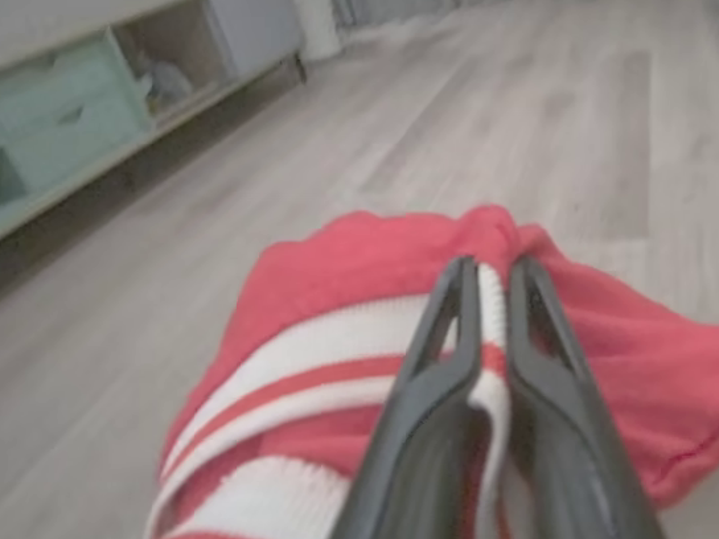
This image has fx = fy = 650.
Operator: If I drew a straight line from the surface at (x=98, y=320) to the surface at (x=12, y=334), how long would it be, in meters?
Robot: 0.21
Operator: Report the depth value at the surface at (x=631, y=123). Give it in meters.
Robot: 1.52
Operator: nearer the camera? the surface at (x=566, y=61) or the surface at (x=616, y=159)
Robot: surface at (x=616, y=159)
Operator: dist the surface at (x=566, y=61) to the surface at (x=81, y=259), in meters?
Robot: 1.60
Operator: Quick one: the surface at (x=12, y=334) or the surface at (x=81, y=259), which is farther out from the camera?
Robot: surface at (x=81, y=259)
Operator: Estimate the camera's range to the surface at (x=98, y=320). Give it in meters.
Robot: 1.51
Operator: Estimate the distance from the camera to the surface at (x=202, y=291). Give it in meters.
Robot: 1.47
